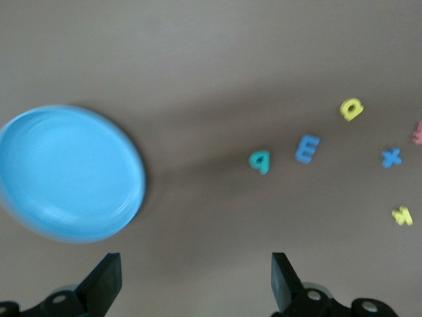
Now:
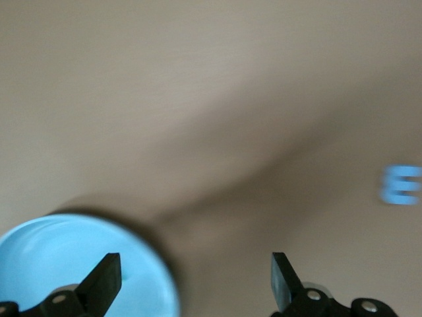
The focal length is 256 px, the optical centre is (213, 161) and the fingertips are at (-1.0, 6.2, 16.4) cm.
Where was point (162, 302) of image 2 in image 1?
[132, 197]
